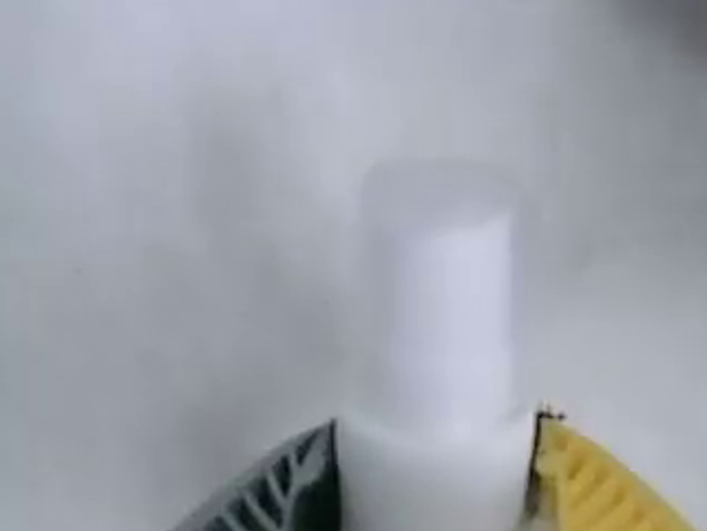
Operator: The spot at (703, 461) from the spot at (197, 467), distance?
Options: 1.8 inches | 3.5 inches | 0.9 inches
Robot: 3.5 inches
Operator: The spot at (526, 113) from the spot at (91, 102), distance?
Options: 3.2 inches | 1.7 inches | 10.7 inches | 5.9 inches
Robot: 3.2 inches
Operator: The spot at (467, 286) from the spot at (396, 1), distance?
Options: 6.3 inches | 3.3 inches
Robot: 3.3 inches
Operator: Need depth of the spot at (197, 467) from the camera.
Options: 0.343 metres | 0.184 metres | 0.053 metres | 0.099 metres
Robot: 0.184 metres
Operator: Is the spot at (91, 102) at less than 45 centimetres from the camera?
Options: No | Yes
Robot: Yes
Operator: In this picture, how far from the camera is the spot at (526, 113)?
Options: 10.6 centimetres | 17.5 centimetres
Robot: 17.5 centimetres
